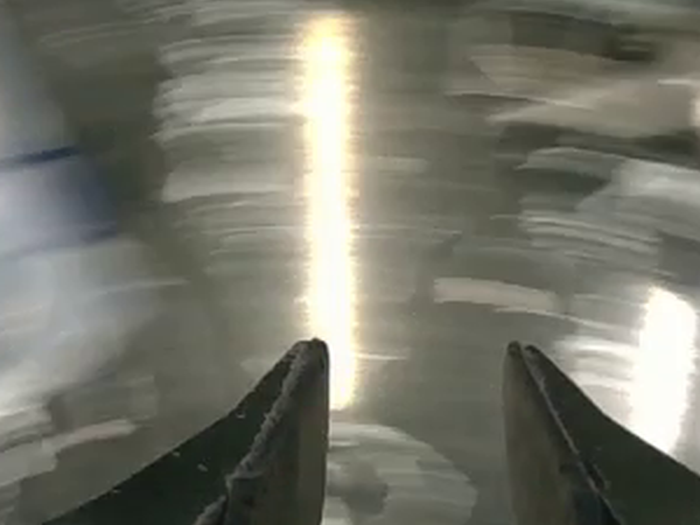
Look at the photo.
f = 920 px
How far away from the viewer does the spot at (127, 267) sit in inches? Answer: 10.2 inches
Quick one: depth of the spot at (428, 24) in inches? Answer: 8.4 inches
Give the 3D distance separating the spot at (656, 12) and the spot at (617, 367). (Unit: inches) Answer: 3.5 inches
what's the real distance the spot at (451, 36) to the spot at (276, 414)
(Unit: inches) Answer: 5.0 inches
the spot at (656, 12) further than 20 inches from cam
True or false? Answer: false
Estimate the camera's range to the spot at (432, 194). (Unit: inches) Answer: 8.9 inches
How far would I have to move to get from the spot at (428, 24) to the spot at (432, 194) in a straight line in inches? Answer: 1.6 inches
